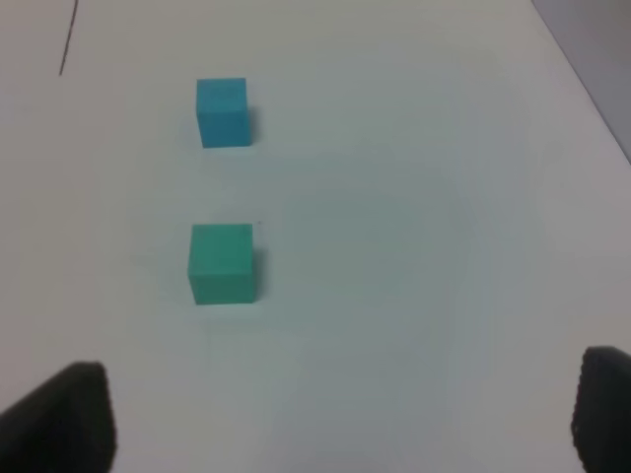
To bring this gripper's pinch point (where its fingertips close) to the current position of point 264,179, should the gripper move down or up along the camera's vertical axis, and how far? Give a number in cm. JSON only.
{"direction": "up", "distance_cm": 7.7}

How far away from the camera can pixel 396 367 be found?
0.390 metres

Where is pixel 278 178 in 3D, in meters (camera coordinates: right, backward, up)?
(-0.032, -0.491, 0.048)

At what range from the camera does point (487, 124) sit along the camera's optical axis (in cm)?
54.6

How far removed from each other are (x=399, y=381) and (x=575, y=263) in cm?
17.0

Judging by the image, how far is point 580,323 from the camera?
417 millimetres

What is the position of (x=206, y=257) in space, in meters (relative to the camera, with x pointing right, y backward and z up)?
(-0.072, -0.386, -0.013)

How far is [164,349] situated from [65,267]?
0.330ft

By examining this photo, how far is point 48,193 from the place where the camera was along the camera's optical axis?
0.469m

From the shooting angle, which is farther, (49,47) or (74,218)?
(49,47)

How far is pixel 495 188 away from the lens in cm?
49.6

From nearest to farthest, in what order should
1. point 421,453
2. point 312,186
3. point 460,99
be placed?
1. point 421,453
2. point 312,186
3. point 460,99

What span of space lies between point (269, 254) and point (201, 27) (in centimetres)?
30.2

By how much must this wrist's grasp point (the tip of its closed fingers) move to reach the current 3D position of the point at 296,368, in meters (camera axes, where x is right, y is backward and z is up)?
(-0.016, -0.266, -0.054)

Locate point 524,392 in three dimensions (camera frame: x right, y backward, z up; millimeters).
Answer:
(130, -383, -98)

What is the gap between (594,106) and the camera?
1.865 ft

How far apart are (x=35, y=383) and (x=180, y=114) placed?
10.33 inches

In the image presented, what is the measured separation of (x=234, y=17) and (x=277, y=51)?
0.245 ft

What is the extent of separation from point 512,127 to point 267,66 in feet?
0.778

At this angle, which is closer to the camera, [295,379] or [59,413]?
[59,413]

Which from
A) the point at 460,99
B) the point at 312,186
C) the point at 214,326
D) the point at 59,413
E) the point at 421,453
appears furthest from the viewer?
the point at 460,99

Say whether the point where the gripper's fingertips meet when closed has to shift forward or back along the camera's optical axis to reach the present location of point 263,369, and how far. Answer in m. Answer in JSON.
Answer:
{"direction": "forward", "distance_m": 0.264}

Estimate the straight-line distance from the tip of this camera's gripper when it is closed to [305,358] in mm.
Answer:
275

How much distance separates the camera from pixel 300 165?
50.2 centimetres

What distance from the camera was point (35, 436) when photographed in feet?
0.301

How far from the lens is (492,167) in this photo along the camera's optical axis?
0.511m
